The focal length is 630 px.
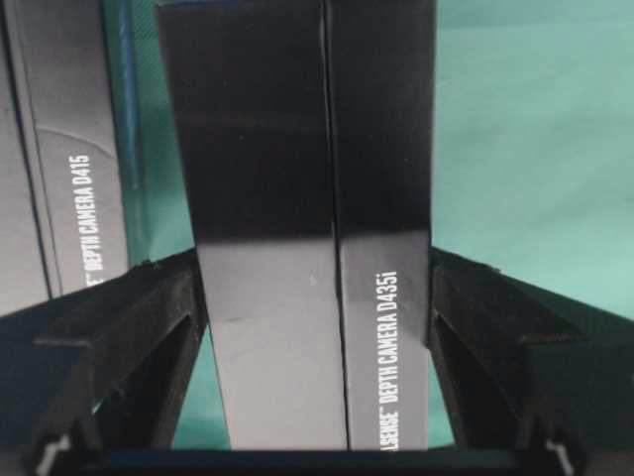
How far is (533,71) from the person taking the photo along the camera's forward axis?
10.90 inches

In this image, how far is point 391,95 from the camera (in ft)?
0.421

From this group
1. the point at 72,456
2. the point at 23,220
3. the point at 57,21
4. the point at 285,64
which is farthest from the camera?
the point at 23,220

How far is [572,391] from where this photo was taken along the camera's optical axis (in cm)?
8.8

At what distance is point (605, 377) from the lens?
0.088 m

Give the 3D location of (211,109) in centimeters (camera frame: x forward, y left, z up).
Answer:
(12.6, 1.9, 2.5)

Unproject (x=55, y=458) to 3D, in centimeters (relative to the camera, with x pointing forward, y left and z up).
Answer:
(8.5, 3.4, -3.1)

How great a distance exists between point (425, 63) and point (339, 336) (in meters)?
0.065

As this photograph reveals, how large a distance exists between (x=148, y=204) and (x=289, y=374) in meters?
0.140

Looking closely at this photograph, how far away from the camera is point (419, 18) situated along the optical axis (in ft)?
0.401

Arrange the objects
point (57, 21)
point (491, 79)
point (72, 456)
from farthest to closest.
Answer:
point (491, 79) > point (57, 21) > point (72, 456)

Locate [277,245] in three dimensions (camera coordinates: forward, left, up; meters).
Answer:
(0.140, 0.007, -0.003)

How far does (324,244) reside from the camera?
0.141 m

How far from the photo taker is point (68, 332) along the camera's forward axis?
10.1 centimetres

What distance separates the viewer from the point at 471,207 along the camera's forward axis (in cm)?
30.5

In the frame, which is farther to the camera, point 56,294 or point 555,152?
point 555,152

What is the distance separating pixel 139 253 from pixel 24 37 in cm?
8.3

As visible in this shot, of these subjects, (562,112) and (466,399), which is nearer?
(466,399)

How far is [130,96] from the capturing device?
8.26 inches

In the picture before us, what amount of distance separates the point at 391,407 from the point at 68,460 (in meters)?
0.092

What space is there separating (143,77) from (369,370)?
15.3cm

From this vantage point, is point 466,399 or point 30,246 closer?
point 466,399

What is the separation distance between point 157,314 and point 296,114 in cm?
5.0
